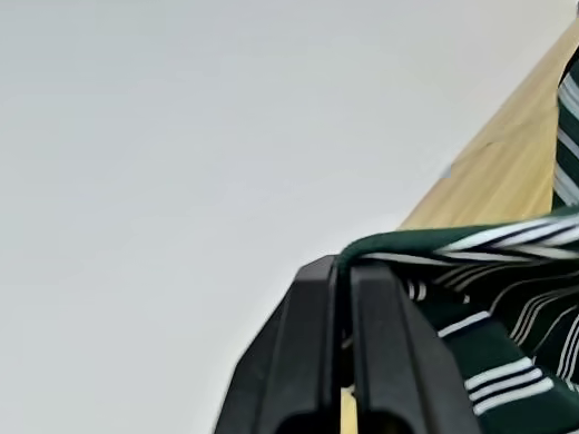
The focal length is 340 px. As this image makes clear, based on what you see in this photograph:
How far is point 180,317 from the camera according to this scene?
0.555 m

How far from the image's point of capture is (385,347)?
0.060m

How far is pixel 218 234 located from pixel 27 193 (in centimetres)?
26.4

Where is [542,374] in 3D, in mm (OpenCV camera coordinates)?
(74, 46, 90)

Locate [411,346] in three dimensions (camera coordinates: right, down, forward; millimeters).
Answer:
(23, 24, 60)

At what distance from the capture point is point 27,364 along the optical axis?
1.539 feet

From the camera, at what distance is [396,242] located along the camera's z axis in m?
0.087

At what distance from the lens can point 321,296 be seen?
7.2cm

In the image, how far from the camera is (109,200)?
0.533m

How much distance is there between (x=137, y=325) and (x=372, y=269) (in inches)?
21.21

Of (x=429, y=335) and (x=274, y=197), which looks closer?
(x=429, y=335)

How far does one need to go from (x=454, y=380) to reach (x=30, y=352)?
1.934ft

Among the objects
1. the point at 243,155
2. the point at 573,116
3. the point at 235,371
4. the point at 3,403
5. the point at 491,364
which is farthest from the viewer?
the point at 243,155

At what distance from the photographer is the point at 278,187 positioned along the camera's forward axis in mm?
655

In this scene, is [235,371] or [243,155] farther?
[243,155]

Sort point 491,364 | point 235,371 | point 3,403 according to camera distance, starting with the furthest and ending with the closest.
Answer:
point 3,403, point 491,364, point 235,371

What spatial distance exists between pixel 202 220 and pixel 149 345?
21.6 centimetres

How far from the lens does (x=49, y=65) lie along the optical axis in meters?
0.514

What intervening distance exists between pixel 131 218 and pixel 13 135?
0.577 feet

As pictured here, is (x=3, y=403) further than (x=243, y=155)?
No

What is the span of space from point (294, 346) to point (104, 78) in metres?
0.597

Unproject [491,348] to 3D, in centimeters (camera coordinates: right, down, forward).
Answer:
(6.0, 3.9, 9.2)

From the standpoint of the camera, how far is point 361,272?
0.079 metres
